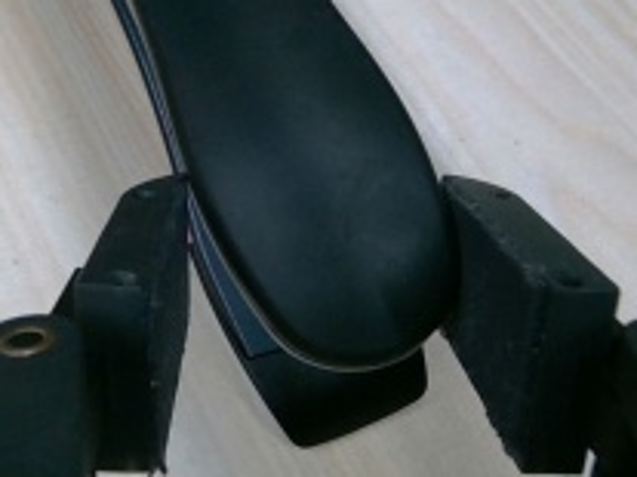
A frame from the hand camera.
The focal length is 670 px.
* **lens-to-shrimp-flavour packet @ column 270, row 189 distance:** Shrimp-flavour packet not visible
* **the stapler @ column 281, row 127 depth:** 11.1 centimeters
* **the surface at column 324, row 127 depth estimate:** 11.1 centimeters
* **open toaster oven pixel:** Open toaster oven not visible
